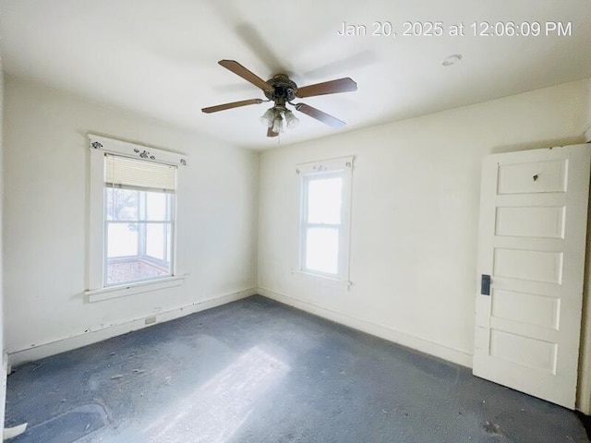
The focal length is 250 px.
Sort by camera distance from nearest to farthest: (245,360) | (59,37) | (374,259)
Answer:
(59,37), (245,360), (374,259)

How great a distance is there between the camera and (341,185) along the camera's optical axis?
3.48m

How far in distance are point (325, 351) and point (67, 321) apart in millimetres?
2693

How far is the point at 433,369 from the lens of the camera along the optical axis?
2.41m

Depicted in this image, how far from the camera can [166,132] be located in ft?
10.8

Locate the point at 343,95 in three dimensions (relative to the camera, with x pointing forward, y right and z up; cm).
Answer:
(236, 46, 119)

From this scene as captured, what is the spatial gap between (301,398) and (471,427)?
1206 millimetres

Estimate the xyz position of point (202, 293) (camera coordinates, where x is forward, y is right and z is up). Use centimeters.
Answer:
(376, -139, -107)

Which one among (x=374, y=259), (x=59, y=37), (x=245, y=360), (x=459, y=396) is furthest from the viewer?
(x=374, y=259)

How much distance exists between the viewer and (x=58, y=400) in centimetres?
189

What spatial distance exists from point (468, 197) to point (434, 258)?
0.71m

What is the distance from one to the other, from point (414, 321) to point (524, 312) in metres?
0.98

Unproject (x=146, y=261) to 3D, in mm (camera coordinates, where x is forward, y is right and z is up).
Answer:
(3342, -1989, -536)

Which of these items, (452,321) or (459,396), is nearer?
(459,396)

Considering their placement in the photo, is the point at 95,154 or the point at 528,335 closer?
the point at 528,335

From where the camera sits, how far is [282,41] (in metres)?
1.66

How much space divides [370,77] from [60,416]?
3420mm

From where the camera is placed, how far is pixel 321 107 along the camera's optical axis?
263 cm

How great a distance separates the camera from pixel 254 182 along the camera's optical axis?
4.43 m

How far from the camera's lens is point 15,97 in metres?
2.24

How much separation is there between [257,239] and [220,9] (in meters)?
3.49

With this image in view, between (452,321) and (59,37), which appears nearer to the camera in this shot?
(59,37)

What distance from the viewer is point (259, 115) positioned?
2863 mm
